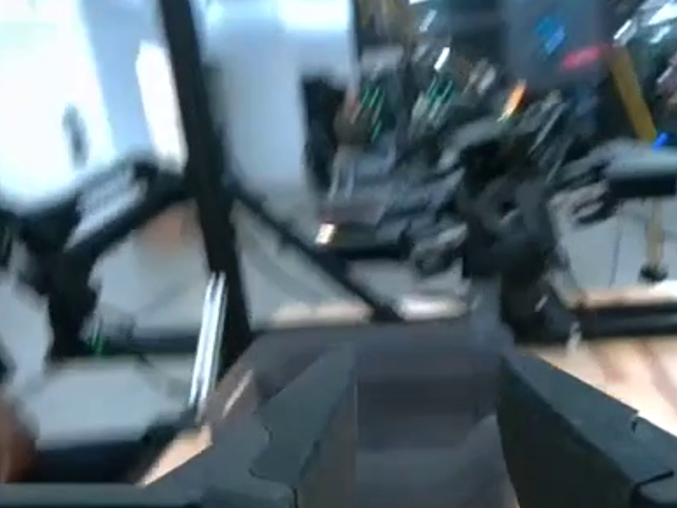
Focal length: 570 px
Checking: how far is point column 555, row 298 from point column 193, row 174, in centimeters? Around 46.3 centimeters
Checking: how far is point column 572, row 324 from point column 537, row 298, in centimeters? Around 5.1 centimeters
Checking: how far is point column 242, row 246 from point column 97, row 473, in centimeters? Around 31.5 centimeters
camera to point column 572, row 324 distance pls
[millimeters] Around 651 millimeters
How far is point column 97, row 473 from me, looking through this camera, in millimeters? Around 540 millimeters
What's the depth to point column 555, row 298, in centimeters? Around 67.8 centimeters
